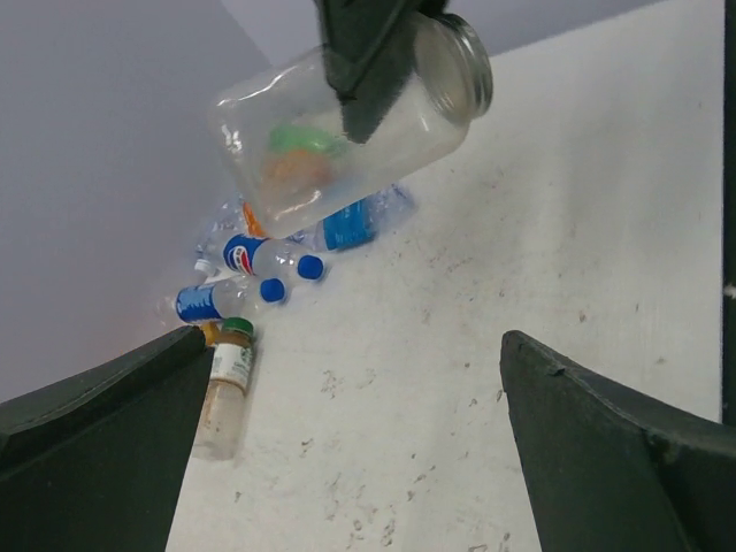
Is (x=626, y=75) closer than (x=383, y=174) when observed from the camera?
No

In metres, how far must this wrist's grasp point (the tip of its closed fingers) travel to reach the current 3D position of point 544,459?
0.063

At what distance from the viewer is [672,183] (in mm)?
443

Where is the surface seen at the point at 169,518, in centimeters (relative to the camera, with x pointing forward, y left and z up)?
(12.1, 4.9, -6.0)

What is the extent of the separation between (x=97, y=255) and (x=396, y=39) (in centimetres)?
61.1

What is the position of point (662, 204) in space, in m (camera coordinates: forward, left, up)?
(0.436, -0.260, 0.063)

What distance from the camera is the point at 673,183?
1.450 ft

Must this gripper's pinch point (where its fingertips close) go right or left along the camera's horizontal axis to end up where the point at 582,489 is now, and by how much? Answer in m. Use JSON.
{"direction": "right", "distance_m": 0.044}

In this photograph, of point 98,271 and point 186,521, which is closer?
point 186,521

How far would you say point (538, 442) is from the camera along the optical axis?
114 mm

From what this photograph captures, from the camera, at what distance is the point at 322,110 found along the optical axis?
21.5cm

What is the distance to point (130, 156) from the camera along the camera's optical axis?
724 millimetres

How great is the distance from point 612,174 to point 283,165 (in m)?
0.386

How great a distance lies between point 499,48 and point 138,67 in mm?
543

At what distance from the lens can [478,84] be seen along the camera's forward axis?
0.753ft

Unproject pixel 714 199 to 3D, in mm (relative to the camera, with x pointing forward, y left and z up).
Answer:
(412, -290, 64)

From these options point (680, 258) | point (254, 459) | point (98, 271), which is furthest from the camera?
point (98, 271)

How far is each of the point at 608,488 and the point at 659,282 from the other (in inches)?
14.78

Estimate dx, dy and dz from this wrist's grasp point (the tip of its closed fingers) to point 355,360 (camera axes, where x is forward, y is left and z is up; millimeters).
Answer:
(385, 8, -72)

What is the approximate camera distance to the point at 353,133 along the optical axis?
0.220m

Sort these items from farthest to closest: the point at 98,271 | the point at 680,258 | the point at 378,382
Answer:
the point at 98,271 → the point at 378,382 → the point at 680,258

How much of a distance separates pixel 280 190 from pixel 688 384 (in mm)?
315

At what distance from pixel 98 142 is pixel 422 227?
1.536 ft

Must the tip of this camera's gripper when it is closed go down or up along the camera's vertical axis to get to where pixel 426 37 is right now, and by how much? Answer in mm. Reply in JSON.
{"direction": "up", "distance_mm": 125}

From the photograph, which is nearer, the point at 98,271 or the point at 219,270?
the point at 98,271

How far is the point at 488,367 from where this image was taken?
17.39 inches

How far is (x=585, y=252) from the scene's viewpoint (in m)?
0.451
